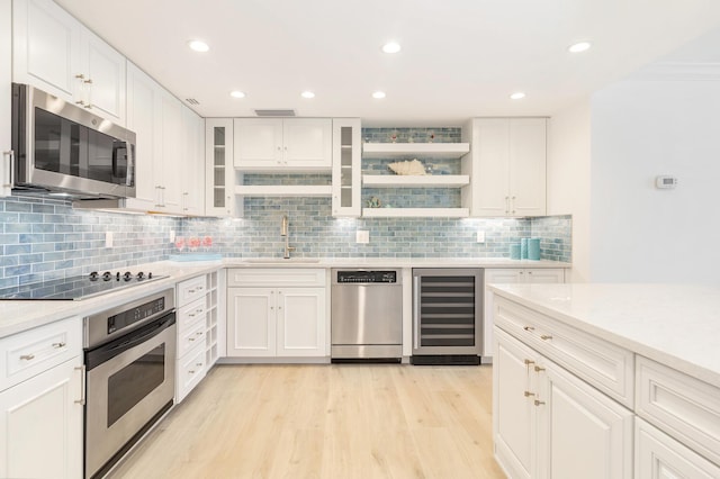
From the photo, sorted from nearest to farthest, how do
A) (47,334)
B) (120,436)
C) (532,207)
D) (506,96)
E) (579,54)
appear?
(47,334), (120,436), (579,54), (506,96), (532,207)

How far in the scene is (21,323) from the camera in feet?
4.33

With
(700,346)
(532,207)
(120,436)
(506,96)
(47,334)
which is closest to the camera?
(700,346)

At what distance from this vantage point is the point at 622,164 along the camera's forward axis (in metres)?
3.20

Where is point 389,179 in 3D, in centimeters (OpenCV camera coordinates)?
(30, -61, 388)

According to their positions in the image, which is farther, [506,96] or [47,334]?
[506,96]

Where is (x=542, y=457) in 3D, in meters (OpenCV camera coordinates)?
(0.71, 0.84, 1.49)

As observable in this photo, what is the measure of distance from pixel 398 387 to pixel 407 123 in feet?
8.50

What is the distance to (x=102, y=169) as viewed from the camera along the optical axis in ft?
7.18

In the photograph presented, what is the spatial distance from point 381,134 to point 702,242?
303 centimetres

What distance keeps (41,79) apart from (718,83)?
15.4ft

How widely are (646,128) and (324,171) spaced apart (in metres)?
2.88

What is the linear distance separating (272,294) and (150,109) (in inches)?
71.2

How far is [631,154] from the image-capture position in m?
3.19

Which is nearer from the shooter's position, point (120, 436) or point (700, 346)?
point (700, 346)

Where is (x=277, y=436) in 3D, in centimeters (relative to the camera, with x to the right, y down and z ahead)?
(-51, 121, 235)

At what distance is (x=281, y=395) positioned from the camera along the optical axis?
9.69 feet

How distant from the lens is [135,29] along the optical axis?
2.22m

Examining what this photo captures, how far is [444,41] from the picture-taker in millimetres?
2342

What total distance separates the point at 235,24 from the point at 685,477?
103 inches

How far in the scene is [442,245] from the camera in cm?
421

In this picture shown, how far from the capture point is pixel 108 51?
237cm
